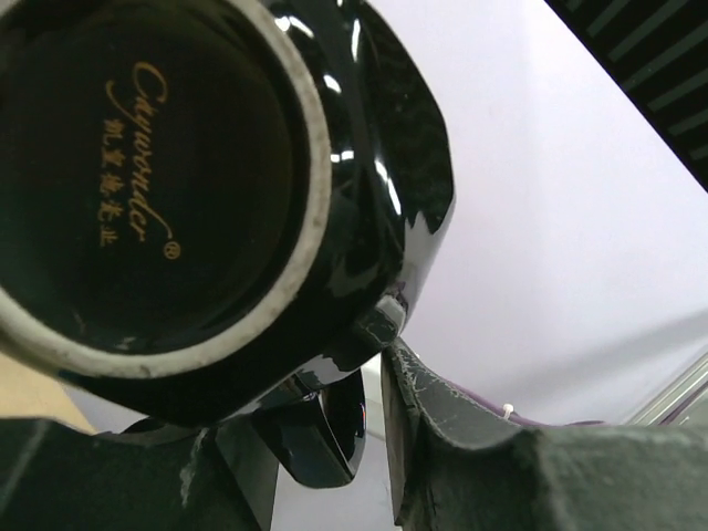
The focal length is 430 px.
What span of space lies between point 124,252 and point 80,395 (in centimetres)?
68.8

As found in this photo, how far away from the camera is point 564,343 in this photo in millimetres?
651

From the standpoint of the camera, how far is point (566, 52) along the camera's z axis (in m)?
0.637

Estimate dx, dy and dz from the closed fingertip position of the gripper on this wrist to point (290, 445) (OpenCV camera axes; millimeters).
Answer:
(-9, 18, -45)

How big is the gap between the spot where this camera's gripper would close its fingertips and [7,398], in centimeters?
56.4

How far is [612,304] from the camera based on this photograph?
0.651 m

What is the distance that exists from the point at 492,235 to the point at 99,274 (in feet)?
2.086

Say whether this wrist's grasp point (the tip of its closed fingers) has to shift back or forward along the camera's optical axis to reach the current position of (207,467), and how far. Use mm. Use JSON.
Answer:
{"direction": "back", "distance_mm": 83}

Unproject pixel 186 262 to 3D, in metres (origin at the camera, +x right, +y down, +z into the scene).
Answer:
(-0.026, -0.001, 0.064)

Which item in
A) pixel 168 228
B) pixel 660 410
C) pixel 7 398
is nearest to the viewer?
pixel 168 228

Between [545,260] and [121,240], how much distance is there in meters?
0.667

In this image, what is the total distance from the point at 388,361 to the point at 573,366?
63.2 centimetres

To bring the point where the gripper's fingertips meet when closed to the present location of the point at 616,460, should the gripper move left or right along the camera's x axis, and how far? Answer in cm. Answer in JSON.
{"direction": "right", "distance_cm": 2.7}

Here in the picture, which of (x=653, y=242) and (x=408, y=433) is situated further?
(x=653, y=242)

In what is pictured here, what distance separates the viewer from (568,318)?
0.651 meters

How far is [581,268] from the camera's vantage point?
65.0 centimetres

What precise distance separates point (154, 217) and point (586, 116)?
0.721m

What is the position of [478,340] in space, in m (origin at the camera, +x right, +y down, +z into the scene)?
(0.180, 0.107, 0.652)

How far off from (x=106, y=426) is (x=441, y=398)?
678 mm

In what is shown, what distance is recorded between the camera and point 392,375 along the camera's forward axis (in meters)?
0.108

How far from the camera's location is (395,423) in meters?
0.103

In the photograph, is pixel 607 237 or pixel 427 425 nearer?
pixel 427 425

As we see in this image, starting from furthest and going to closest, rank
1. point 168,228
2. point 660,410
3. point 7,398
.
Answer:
point 660,410, point 7,398, point 168,228

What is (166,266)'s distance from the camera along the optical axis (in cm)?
6.4

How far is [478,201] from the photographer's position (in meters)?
0.650

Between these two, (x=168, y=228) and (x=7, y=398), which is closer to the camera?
(x=168, y=228)

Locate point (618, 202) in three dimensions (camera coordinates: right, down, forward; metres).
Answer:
(0.393, -0.100, 0.646)
